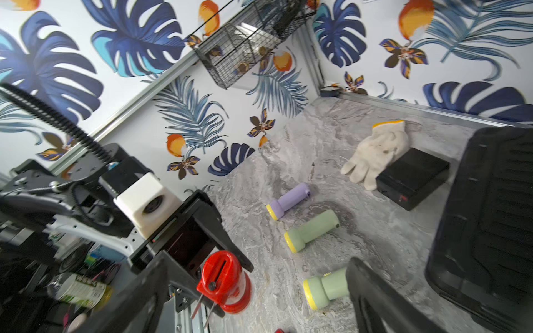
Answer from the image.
[INFO] the lilac flashlight horizontal offset from tool tip: Right: 0.050m
[INFO] measured depth of the lilac flashlight: 0.489m
